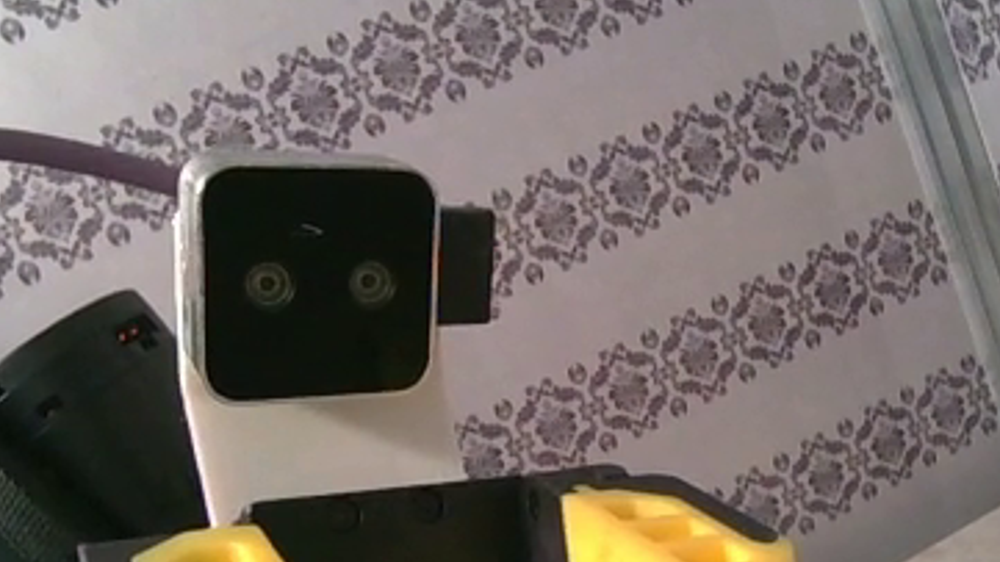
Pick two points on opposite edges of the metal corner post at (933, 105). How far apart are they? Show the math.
Physical size ≈ 5.1 cm
Edge pixels: (901, 116), (969, 93)
Size in the image = √((969 − 901)² + (116 − 93)²) = 72 px
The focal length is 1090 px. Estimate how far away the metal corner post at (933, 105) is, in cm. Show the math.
Depth = focal length × physical size ÷ size in the image = 1090 × 5.1 ÷ 72 = 77.2 cm
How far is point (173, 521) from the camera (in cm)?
25.2
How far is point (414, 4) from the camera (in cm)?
72.3
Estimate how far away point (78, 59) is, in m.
0.672
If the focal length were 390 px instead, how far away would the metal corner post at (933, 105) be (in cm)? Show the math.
Depth = focal length × physical size ÷ size in the image = 390 × 5.1 ÷ 72 = 27.6 cm
